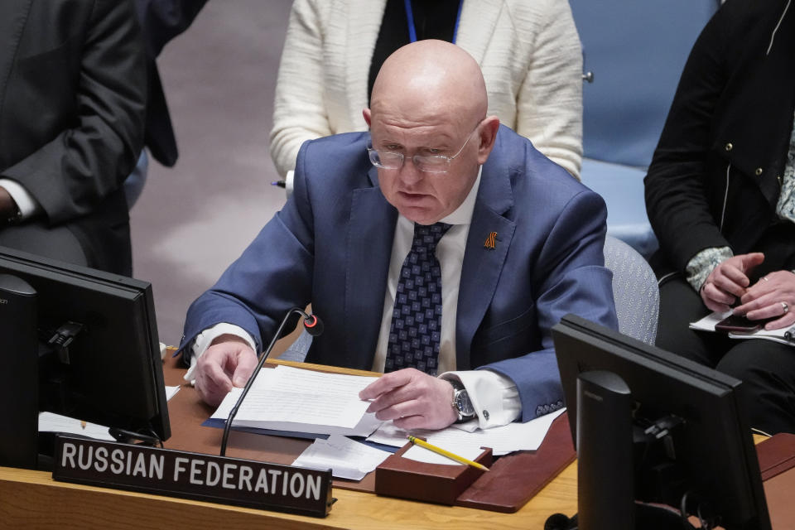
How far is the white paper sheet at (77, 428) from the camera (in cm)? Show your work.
Opposite edges: (38, 421), (109, 430)
Real span across the line of sight ≈ 10.8 cm
Span in the image = √((109 − 38)² + (430 − 421)²) = 72 px
Focal length ≈ 5790 px
Depth = focal length × real span ÷ span in the image = 5790 × 10.8 ÷ 72 = 868.5 cm
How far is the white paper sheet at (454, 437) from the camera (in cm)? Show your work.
Opposite edges: (366, 439), (554, 420)
Real span across the line of sight ≈ 28.4 cm
Span in the image = √((554 − 366)² + (439 − 420)²) = 189 px
Depth = focal length × real span ÷ span in the image = 5790 × 28.4 ÷ 189 = 870.0 cm
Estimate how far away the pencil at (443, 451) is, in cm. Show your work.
Opposite edges: (408, 437), (487, 470)
Real span across the line of sight ≈ 12.7 cm
Span in the image = √((487 − 408)² + (470 − 437)²) = 86 px
Depth = focal length × real span ÷ span in the image = 5790 × 12.7 ÷ 86 = 855.0 cm
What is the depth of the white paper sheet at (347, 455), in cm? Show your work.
Opposite edges: (291, 464), (391, 454)
Real span across the line of sight ≈ 14.9 cm
Span in the image = √((391 − 291)² + (464 − 454)²) = 100 px
Depth = focal length × real span ÷ span in the image = 5790 × 14.9 ÷ 100 = 862.7 cm
